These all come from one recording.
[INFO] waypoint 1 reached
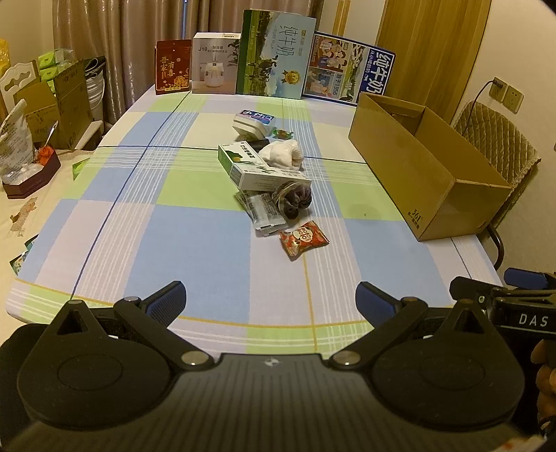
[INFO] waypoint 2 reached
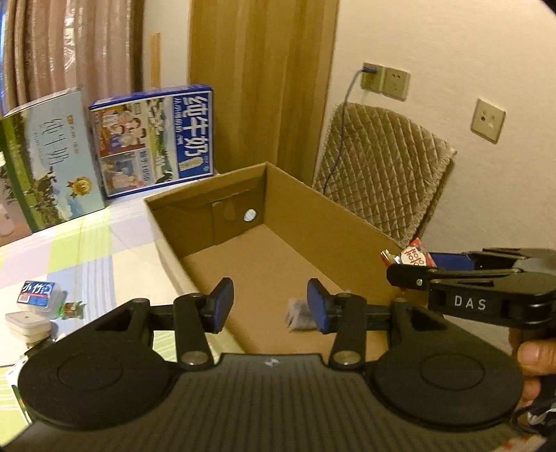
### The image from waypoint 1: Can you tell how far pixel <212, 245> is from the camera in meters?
0.328

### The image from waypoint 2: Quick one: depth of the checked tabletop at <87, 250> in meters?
0.394

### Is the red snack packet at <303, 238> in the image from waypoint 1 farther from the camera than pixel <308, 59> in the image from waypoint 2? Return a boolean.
False

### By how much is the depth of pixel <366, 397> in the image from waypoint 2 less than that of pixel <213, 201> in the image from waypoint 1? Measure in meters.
0.343

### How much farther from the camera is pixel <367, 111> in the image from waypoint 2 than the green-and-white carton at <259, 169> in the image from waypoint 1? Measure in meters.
0.317

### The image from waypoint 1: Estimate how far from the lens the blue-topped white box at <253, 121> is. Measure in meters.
0.473

